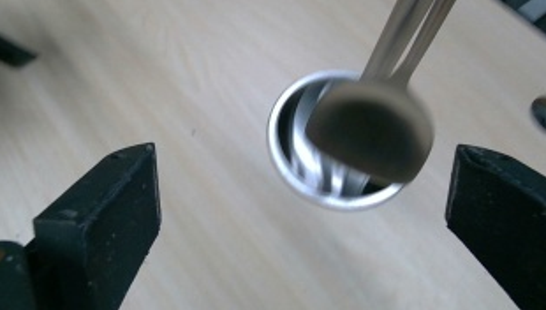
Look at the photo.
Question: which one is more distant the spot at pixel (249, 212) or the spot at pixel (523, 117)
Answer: The spot at pixel (523, 117).

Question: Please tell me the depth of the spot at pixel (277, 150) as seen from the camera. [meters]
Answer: 0.365 m.

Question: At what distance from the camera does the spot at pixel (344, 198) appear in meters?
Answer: 0.351 m.

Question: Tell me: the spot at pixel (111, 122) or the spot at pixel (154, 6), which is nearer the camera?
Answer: The spot at pixel (111, 122).

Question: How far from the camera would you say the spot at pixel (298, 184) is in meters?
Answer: 0.353 m.

